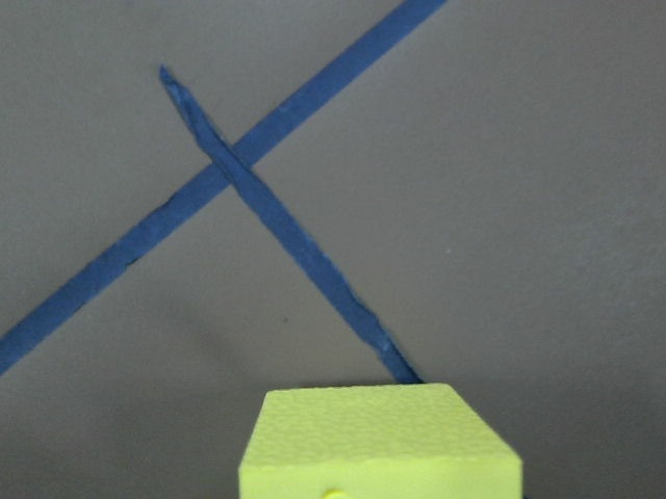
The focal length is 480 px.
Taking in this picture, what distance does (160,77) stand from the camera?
0.179 metres

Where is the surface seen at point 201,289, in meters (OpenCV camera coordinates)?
(-0.049, 0.014, 0.179)

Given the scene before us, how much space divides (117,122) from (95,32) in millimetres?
34

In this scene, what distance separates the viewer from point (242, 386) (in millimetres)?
179

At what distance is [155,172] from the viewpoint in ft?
0.587

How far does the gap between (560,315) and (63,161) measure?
0.194 metres

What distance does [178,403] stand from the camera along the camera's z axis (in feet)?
0.585

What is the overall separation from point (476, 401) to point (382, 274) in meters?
0.059

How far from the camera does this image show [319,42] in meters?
0.181

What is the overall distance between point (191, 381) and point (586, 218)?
160mm

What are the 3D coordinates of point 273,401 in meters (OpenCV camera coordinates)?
(-0.021, 0.051, 0.166)

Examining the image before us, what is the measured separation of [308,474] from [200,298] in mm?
83

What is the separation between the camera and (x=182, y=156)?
0.588 feet

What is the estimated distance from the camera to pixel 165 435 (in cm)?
17.8

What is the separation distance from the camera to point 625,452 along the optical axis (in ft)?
0.602

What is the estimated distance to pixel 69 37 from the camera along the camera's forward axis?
17.8 centimetres

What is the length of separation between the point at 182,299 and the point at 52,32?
110 mm

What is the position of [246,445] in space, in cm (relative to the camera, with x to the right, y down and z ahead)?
(-3.2, 7.2, 17.9)
